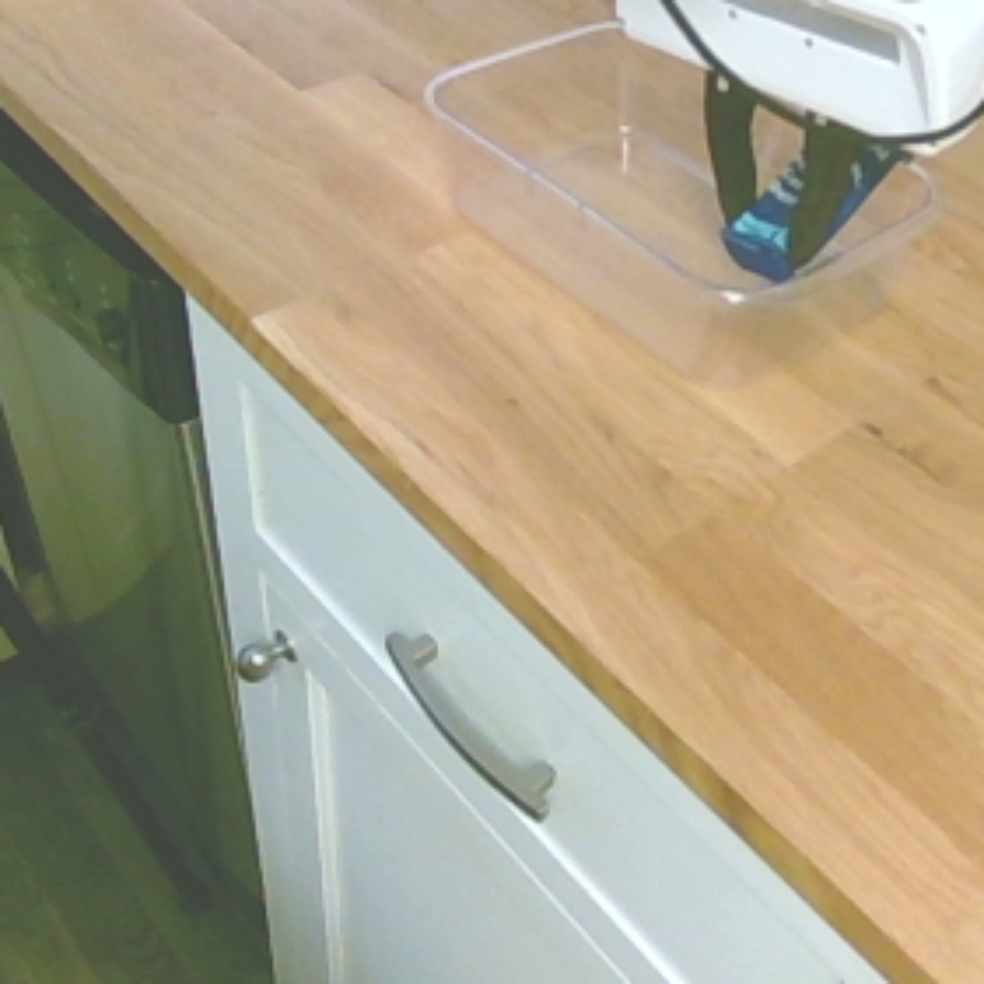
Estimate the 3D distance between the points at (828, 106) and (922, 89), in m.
0.056
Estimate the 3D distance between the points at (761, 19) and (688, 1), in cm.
4.5
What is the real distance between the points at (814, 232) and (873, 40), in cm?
12.5
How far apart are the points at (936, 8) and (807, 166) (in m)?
0.122
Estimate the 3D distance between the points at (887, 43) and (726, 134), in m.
0.121
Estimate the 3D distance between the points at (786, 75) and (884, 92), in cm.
5.5
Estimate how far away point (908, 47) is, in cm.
60.1
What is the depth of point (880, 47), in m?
0.615
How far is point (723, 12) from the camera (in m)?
0.664
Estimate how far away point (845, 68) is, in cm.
63.0
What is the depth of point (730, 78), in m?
0.690
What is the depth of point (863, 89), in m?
0.628
